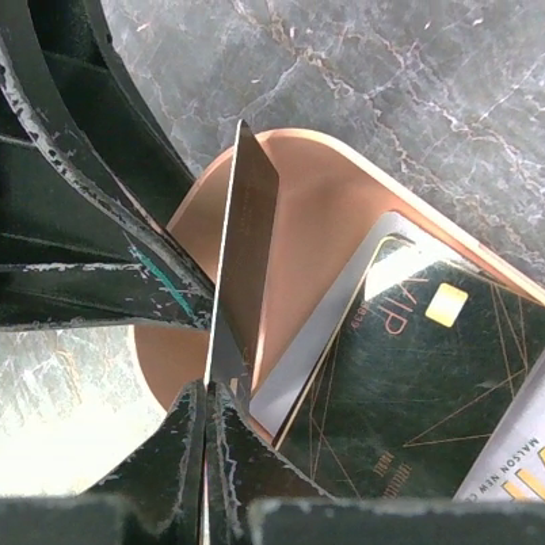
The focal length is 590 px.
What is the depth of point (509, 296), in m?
0.163
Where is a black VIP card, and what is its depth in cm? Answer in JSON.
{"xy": [441, 339], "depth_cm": 17.3}
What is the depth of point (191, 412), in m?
0.117
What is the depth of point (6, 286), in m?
0.175
